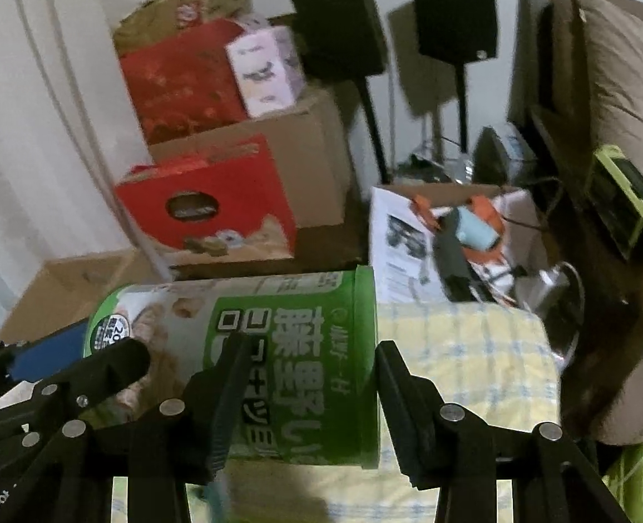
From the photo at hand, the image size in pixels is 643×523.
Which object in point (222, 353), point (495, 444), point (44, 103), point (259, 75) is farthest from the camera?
point (259, 75)

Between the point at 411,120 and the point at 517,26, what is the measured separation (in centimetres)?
43.3

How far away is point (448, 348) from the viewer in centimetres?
28.5

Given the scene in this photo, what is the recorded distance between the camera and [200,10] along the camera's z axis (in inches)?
17.80

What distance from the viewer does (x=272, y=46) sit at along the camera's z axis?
0.52m

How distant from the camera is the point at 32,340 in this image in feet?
1.16

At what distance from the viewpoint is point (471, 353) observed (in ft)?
0.90

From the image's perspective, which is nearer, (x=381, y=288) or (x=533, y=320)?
(x=533, y=320)

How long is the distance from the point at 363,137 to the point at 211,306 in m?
0.93

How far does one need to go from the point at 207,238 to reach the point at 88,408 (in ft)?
1.97

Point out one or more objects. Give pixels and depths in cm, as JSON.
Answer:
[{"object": "yellow checked cloth", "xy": [465, 359], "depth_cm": 27.2}]

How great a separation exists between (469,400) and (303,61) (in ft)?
2.37

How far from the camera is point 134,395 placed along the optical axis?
0.13 meters

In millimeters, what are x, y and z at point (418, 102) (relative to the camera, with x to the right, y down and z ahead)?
(277, -449, 871)

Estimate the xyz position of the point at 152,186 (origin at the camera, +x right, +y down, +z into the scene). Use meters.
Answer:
(-0.320, -0.142, 0.583)

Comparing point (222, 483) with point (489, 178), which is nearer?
point (222, 483)

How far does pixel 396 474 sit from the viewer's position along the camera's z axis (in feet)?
0.71

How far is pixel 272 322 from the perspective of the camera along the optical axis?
12.6cm
